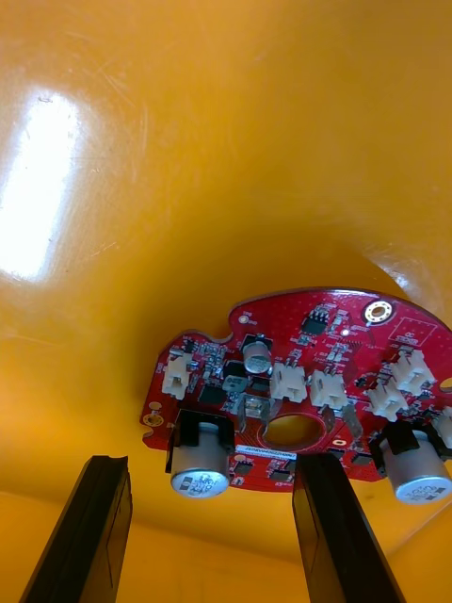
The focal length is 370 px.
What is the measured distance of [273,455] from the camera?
12.1 cm

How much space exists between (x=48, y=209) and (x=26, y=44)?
3.3 cm

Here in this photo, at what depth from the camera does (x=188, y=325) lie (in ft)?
0.34

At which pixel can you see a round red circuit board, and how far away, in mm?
(301,378), 94 mm

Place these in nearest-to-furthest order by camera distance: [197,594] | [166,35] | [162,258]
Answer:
[166,35], [162,258], [197,594]

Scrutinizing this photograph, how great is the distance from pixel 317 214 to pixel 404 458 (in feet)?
0.24

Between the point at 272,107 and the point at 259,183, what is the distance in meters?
0.02

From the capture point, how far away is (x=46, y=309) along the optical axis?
9.8cm

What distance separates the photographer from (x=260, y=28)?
0.238 feet

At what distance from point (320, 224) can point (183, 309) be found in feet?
0.14

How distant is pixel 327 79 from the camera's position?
0.253 feet

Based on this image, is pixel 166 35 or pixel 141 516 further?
pixel 141 516

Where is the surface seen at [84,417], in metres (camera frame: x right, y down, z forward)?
(-0.042, 0.040, 0.117)

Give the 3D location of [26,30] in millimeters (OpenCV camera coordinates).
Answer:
(-37, -51, 71)

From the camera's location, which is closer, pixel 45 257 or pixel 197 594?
pixel 45 257

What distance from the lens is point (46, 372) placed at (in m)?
0.11

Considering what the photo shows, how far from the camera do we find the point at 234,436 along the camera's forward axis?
0.11m

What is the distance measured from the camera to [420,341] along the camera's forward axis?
0.300 ft
